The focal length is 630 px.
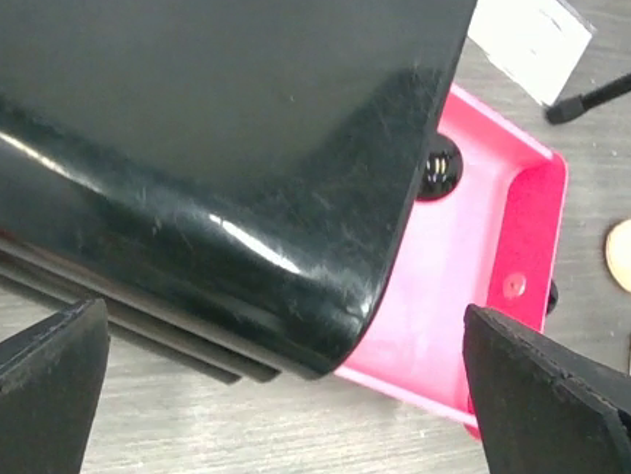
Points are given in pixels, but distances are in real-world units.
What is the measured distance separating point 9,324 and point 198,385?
0.351 ft

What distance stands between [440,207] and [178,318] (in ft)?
0.712

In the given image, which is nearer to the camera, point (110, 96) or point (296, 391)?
point (110, 96)

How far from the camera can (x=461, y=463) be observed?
40.7 centimetres

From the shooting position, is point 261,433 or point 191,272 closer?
point 191,272

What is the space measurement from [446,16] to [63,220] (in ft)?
0.513

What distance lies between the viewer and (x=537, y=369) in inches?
4.15

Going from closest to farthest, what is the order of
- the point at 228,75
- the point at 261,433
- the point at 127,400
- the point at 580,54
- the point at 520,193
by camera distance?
the point at 228,75 → the point at 127,400 → the point at 261,433 → the point at 520,193 → the point at 580,54

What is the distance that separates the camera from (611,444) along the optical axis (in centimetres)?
8.2

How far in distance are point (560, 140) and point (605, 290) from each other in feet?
0.399

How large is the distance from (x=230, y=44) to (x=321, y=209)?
0.199 feet

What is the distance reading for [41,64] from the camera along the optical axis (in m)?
0.178

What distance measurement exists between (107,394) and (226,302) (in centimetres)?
17.6

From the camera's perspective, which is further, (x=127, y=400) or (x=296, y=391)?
(x=296, y=391)

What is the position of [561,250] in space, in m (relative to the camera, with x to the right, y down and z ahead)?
(0.185, 0.010, 0.479)

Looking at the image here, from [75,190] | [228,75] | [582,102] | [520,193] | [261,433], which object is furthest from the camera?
[582,102]

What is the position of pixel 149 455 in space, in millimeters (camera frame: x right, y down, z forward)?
(-90, 118, 337)

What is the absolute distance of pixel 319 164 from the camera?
205 mm

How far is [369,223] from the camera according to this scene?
207mm

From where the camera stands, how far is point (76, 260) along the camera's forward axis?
0.188 m

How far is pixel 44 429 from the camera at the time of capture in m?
0.109

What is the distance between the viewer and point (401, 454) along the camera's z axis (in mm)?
393

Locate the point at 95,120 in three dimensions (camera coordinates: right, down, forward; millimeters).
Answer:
(-64, -34, 180)
